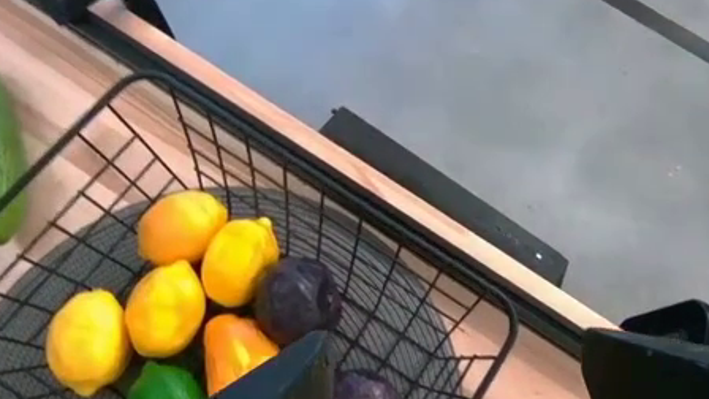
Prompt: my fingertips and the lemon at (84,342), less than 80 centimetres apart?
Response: Yes.

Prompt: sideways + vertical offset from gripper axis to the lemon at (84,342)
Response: Left 23.0 centimetres, then down 11.4 centimetres.

